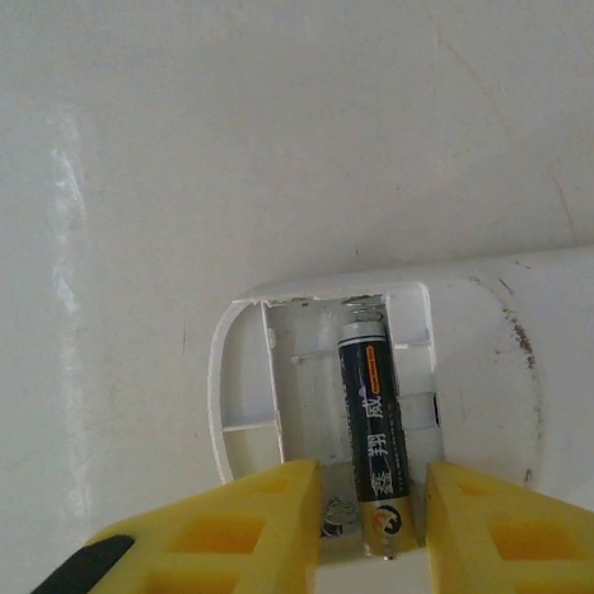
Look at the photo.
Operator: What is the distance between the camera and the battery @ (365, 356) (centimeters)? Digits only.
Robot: 9.3
